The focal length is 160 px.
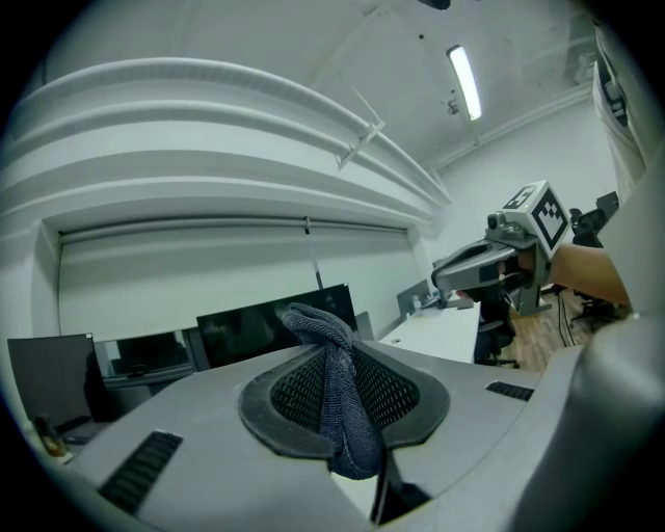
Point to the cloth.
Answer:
[343,415]

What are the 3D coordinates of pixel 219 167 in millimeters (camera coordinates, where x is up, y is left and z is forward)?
(558, 672, 692)

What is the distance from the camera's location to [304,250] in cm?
117.8

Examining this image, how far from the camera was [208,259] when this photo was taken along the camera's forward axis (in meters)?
0.755

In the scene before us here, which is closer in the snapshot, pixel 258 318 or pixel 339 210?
pixel 258 318

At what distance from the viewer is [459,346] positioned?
611 millimetres

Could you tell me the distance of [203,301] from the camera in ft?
2.239

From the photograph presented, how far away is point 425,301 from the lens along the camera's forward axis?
5.055ft

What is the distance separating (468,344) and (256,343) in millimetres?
931

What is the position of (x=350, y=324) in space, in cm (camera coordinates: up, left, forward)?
(-28.4, -6.4, 72.0)

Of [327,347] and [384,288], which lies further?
[384,288]

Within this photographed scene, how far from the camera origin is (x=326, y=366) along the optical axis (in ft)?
0.287

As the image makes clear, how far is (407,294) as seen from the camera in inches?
53.82

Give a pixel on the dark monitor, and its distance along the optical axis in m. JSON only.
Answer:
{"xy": [273, 328], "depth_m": 0.501}

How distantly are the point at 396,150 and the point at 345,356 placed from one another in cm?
133.1

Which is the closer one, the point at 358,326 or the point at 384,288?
the point at 358,326

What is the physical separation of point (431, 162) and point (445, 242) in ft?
5.053

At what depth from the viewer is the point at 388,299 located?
162.8 centimetres

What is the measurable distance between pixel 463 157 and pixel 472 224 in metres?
1.325
